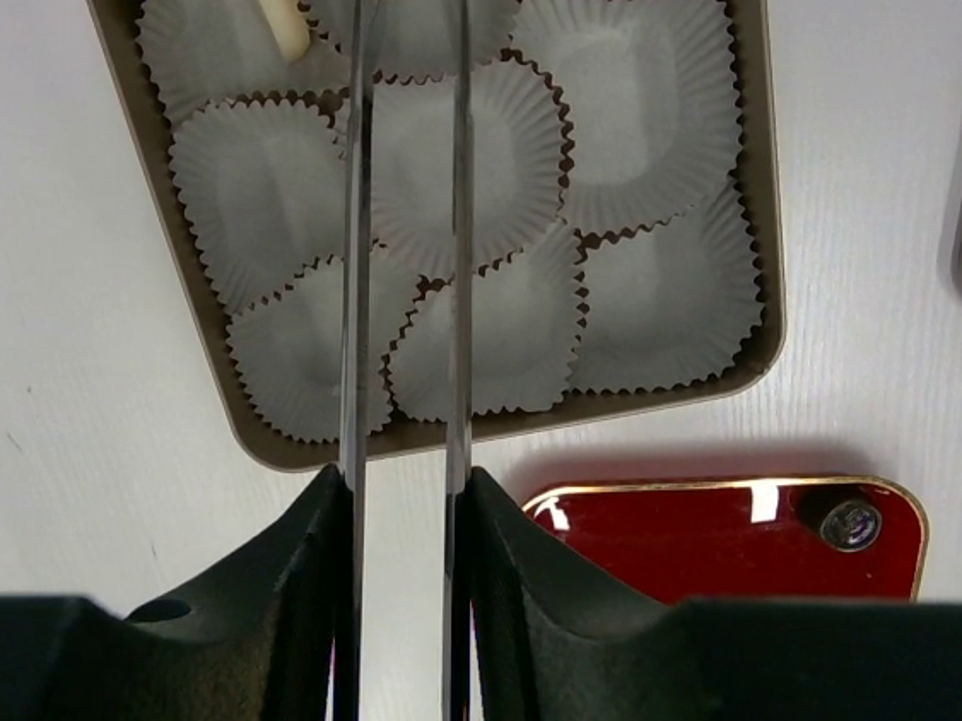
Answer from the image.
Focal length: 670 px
The side-to-side move that centers the gripper on the glossy red tray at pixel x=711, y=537 is 130 mm to the right.
The camera sees the glossy red tray at a depth of 288 mm.
